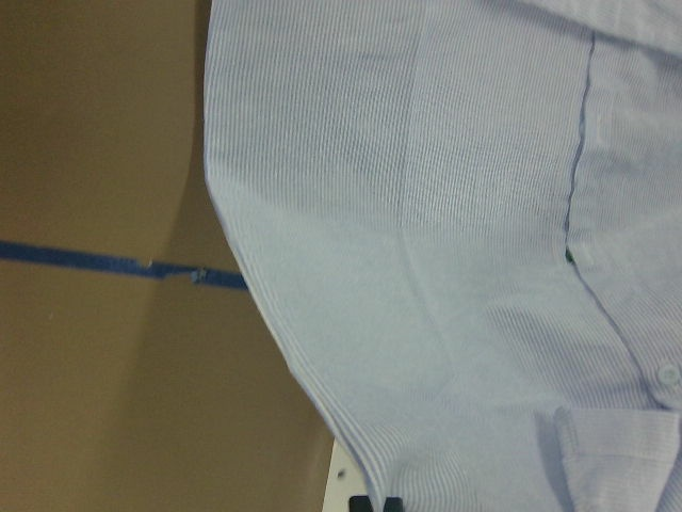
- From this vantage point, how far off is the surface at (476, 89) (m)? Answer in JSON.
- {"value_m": 0.32}
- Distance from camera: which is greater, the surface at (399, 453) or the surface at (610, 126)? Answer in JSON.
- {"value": "surface at (610, 126)"}
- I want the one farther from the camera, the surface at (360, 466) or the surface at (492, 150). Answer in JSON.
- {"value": "surface at (492, 150)"}
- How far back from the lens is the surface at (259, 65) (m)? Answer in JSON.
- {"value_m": 0.27}
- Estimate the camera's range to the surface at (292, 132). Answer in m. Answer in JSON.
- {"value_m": 0.28}
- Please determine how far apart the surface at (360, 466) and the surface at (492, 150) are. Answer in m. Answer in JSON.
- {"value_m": 0.22}
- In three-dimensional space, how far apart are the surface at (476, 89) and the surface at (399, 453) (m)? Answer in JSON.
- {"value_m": 0.23}
